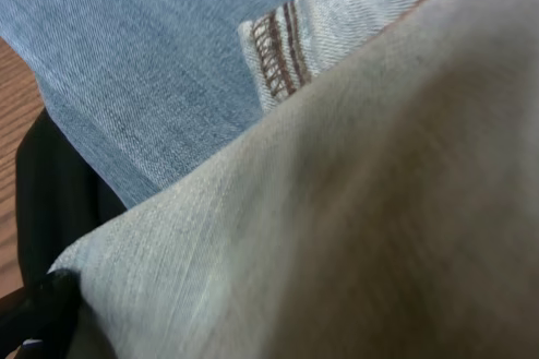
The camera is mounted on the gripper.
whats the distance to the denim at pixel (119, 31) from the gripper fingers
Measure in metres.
0.131
